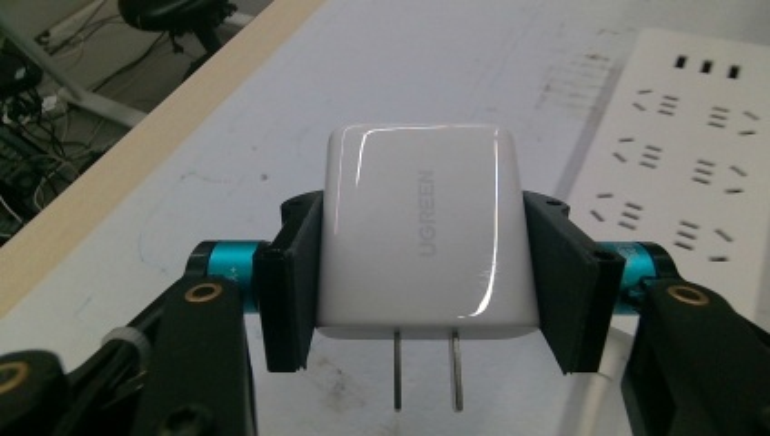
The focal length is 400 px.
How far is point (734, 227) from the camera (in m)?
0.186
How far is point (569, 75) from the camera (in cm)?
29.3
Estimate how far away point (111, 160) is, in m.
0.338
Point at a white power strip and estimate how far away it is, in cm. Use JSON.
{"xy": [672, 188], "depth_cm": 20.2}
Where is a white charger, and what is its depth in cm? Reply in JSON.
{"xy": [425, 264], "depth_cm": 9.2}
